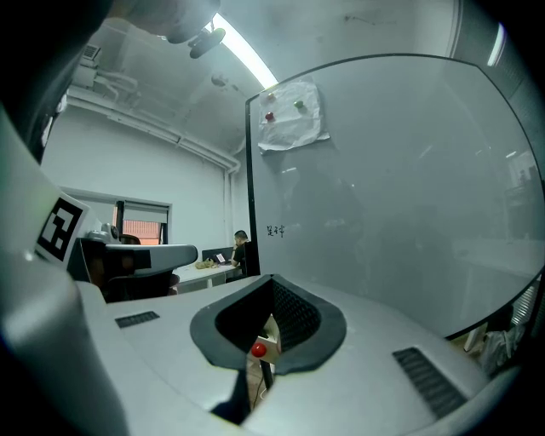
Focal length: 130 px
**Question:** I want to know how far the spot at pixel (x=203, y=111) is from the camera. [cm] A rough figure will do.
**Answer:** 195 centimetres.

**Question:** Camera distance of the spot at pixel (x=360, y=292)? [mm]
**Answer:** 212 millimetres.

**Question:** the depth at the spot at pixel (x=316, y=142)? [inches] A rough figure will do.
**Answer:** 11 inches.

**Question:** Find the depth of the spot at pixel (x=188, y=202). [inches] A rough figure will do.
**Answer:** 83 inches.

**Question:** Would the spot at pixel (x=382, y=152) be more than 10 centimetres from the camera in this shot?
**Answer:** Yes.

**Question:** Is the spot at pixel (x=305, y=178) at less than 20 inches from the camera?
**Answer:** Yes.

